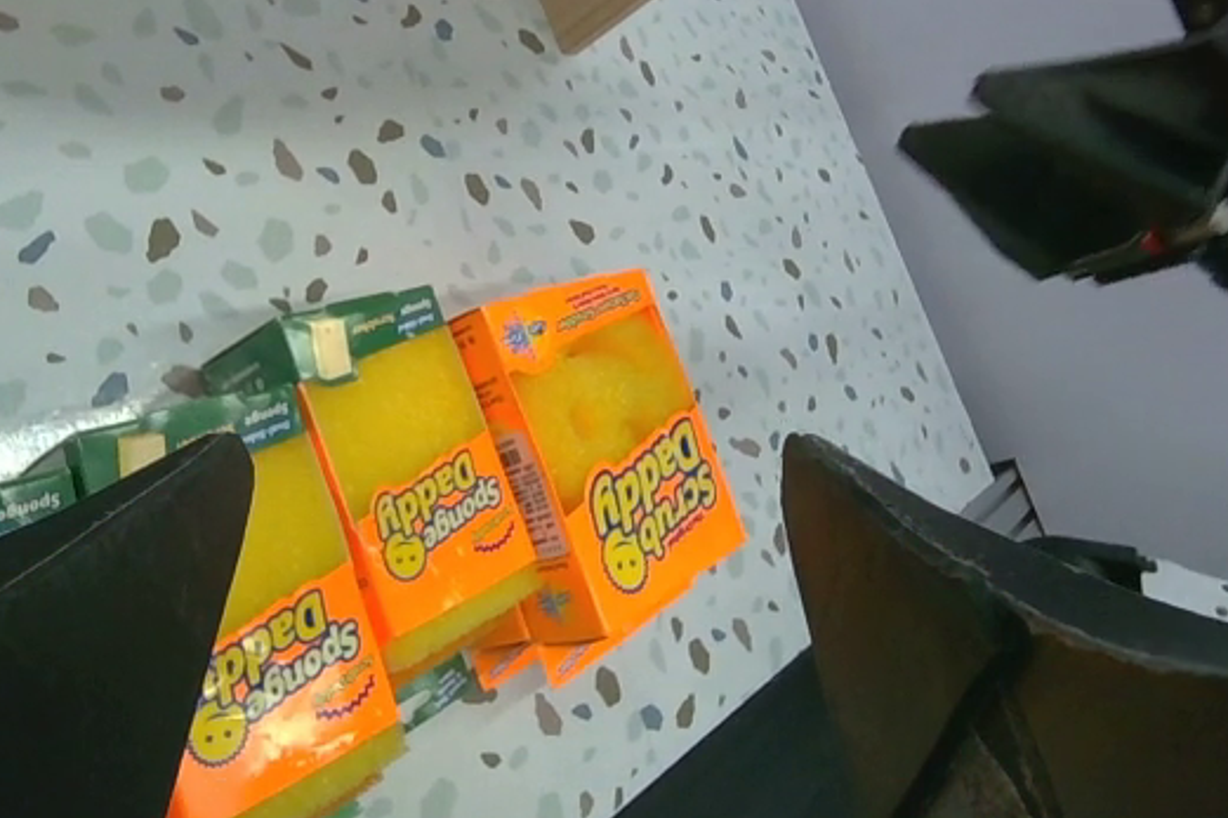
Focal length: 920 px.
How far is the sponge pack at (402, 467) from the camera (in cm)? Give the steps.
Real size ≈ 12.7 cm
Endpoints: (306, 314), (495, 615)
Apparent size = √((495 − 306)² + (615 − 314)²) = 355 px
Distance = focal length × real size ÷ apparent size = 920 × 12.7 ÷ 355 = 32.9 cm
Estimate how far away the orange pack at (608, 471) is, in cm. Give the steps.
Real size ≈ 13.5 cm
Endpoints: (561, 286), (645, 618)
Apparent size = √((645 − 561)² + (618 − 286)²) = 342 px
Distance = focal length × real size ÷ apparent size = 920 × 13.5 ÷ 342 = 36.3 cm
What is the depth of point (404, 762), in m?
0.354
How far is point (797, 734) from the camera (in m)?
0.509
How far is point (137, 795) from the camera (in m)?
0.107
